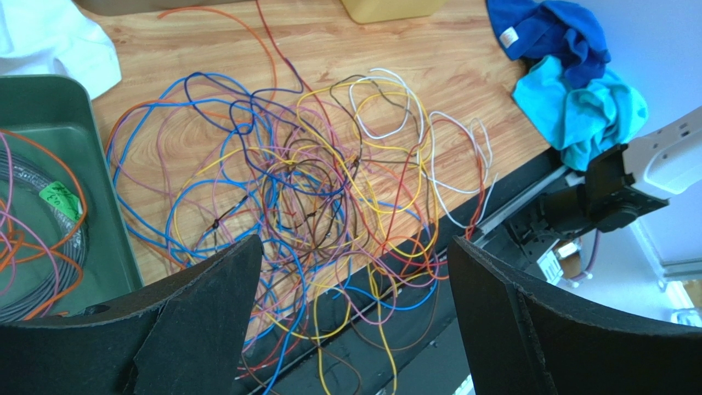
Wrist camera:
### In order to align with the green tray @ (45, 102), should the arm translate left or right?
left

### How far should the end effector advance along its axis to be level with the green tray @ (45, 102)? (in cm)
11.4

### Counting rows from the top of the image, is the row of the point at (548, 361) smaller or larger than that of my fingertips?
larger

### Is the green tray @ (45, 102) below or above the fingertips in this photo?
above

